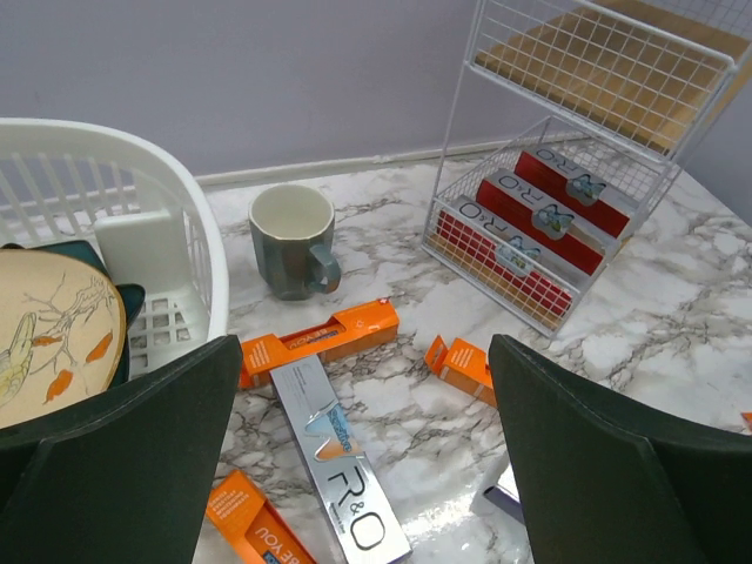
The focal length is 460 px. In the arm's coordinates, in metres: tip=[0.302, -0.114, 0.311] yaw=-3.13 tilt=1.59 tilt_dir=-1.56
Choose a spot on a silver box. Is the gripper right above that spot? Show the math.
Silver box: at (367, 528)
Going straight down, the gripper lands at: (333, 537)
Offset right in the image ~ 0.025 m
Offset up in the image ~ 0.007 m
Image right, in the arm's axes = (cos(yaw), sin(yaw)) = (cos(-3.13), sin(-3.13)) = (-1.000, -0.012)
Image up, in the arm's axes = (-sin(yaw), cos(yaw)) = (0.012, -1.000)
Move = offset right * image right + offset up * image up = 0.025 * (-1.000, -0.012) + 0.007 * (0.012, -1.000) = (-0.025, -0.007) m
Target = tip + move = (0.302, -0.114) + (-0.025, -0.007) = (0.277, -0.121) m
Length of the move = sqrt((-0.025)**2 + (-0.007)**2) = 0.026 m
Lined up (within 0.02 m)? 0.026 >= 0.02, so no
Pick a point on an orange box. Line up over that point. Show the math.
Orange box: at (241, 511)
Going straight down, the gripper lands at: (333, 537)
Offset right in the image ~ -0.071 m
Offset up in the image ~ 0.017 m
Image right, in the arm's axes = (cos(yaw), sin(yaw)) = (cos(-3.13), sin(-3.13)) = (-1.000, -0.012)
Image up, in the arm's axes = (-sin(yaw), cos(yaw)) = (0.012, -1.000)
Move = offset right * image right + offset up * image up = -0.071 * (-1.000, -0.012) + 0.017 * (0.012, -1.000) = (0.071, -0.016) m
Target = tip + move = (0.302, -0.114) + (0.071, -0.016) = (0.373, -0.130) m
Length of the move = sqrt(0.071**2 + (-0.016)**2) = 0.073 m
Lined up already (within 0.02 m)? 0.073 >= 0.02, so no
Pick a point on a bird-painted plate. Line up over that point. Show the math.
Bird-painted plate: at (61, 308)
Going straight down, the gripper lands at: (333, 537)
Offset right in the image ~ -0.246 m
Offset up in the image ~ 0.162 m
Image right, in the arm's axes = (cos(yaw), sin(yaw)) = (cos(-3.13), sin(-3.13)) = (-1.000, -0.012)
Image up, in the arm's axes = (-sin(yaw), cos(yaw)) = (0.012, -1.000)
Move = offset right * image right + offset up * image up = -0.246 * (-1.000, -0.012) + 0.162 * (0.012, -1.000) = (0.248, -0.159) m
Target = tip + move = (0.302, -0.114) + (0.248, -0.159) = (0.550, -0.273) m
Length of the move = sqrt(0.248**2 + (-0.159)**2) = 0.295 m
Lined up already (within 0.02 m)? 0.295 >= 0.02, so no
